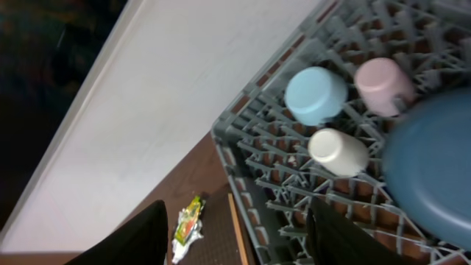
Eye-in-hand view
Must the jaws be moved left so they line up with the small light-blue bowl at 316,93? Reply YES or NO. NO
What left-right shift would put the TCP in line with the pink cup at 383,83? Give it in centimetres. 21.6 centimeters right
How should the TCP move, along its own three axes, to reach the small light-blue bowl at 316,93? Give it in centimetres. 14.9 centimeters right, then 4.5 centimeters down, then 35.3 centimeters forward
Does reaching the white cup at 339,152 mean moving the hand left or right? right
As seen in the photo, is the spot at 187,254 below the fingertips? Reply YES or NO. YES
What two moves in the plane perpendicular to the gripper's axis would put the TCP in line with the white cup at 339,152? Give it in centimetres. 15.9 centimeters right, then 10.7 centimeters down
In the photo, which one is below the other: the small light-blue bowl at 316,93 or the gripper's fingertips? the gripper's fingertips
